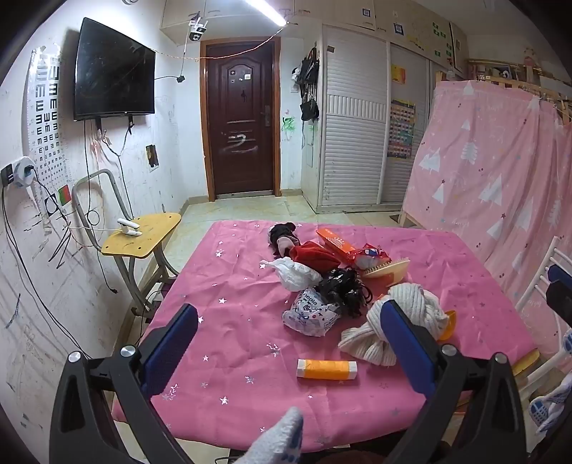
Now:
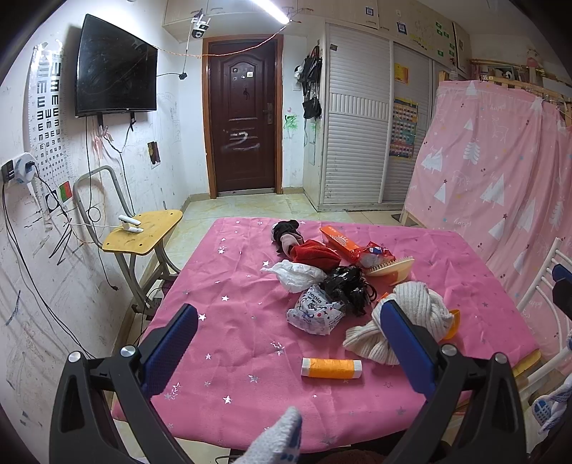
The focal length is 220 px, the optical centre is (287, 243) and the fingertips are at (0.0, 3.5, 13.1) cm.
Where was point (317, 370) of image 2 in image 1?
[312, 371]
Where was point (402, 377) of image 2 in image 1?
[398, 377]
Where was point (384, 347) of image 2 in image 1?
[379, 348]
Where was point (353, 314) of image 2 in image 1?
[349, 316]
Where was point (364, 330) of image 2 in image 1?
[359, 331]
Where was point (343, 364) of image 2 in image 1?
[338, 365]
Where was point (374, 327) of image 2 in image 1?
[368, 329]
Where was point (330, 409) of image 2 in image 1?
[325, 410]
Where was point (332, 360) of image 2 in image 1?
[327, 361]
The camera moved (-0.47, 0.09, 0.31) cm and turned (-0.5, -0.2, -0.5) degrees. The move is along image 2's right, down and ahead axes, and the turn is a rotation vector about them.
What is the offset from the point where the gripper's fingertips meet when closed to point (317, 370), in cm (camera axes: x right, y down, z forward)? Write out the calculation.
In image 1: (312, 371)
Lens distortion: too large to triangulate
Depth: about 17.5 cm
Right of the camera: about 2.7 cm
Down from the camera: about 11.6 cm
Offset = (right, down, depth) - fingertips = (2.7, 11.6, 17.5) - (0.0, 3.5, 13.1) = (2.7, 8.1, 4.4) cm
Is that point where the fingertips would close? no
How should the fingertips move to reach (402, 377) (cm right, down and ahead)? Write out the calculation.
In image 1: (398, 377)
Lens distortion: too large to triangulate
Depth: about 16.9 cm
Right of the camera: about 11.6 cm
Down from the camera: about 13.6 cm
Offset = (right, down, depth) - fingertips = (11.6, 13.6, 16.9) - (0.0, 3.5, 13.1) = (11.6, 10.1, 3.8) cm
Is that point where the fingertips would close? no
